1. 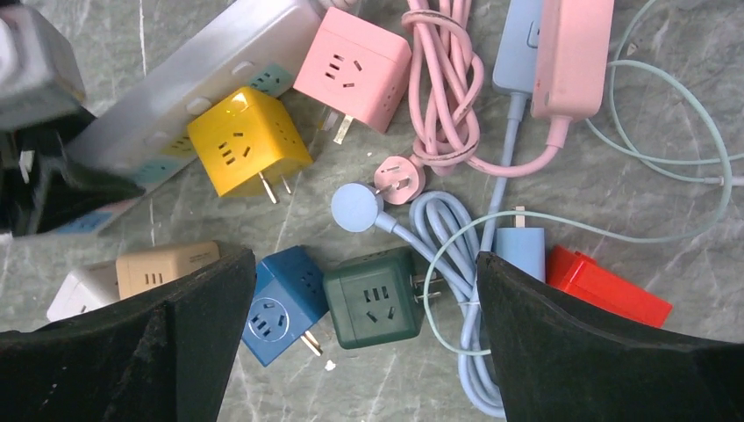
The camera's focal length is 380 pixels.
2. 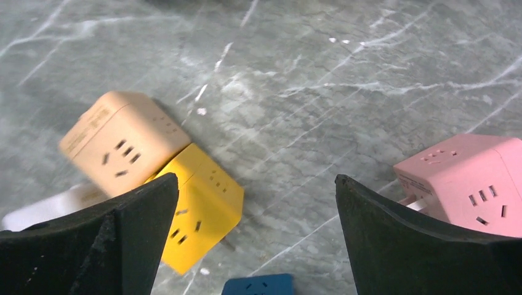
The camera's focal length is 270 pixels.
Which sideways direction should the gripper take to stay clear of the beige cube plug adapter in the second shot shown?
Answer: Right
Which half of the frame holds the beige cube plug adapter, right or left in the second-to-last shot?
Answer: Left
